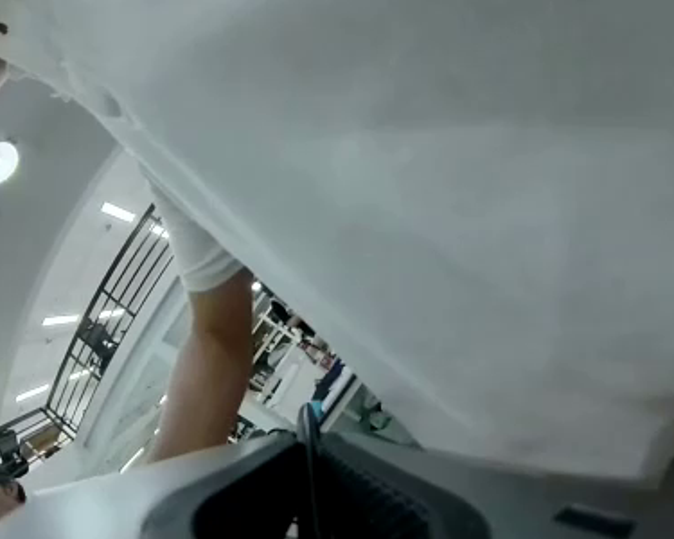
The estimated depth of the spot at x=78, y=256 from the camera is 384.4 centimetres.
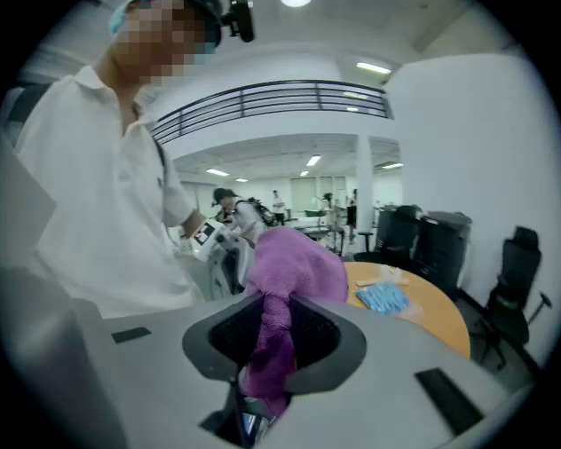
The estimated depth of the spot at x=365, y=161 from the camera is 206.8 centimetres.
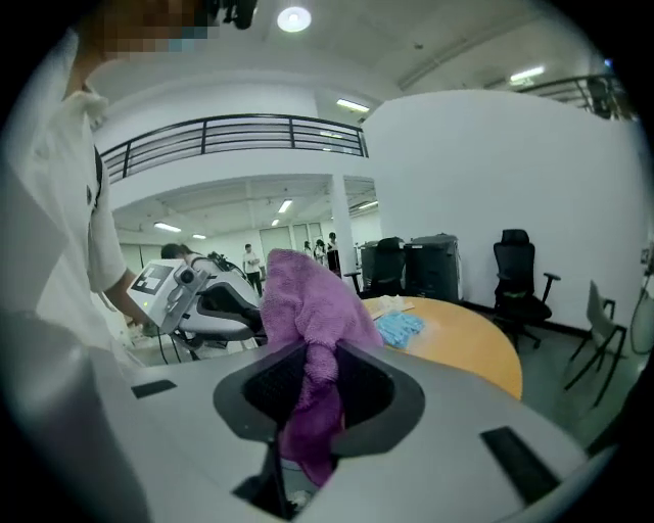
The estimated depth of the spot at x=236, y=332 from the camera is 13.5 centimetres.
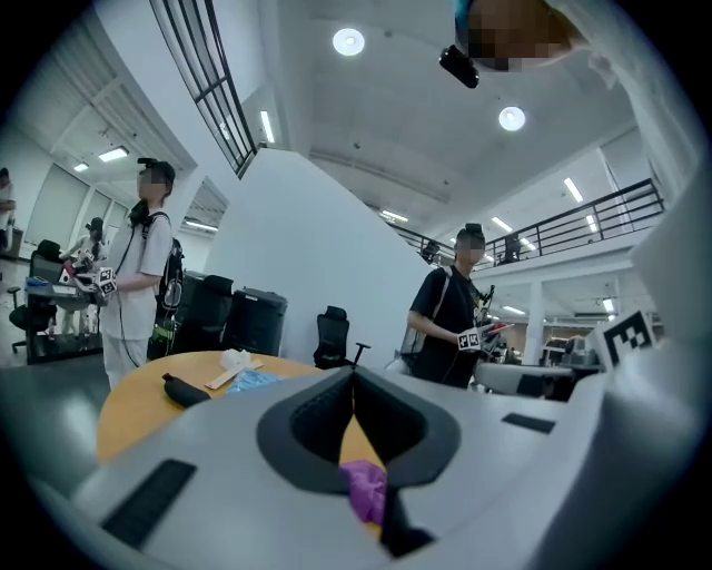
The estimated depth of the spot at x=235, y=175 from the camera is 215.3 centimetres.
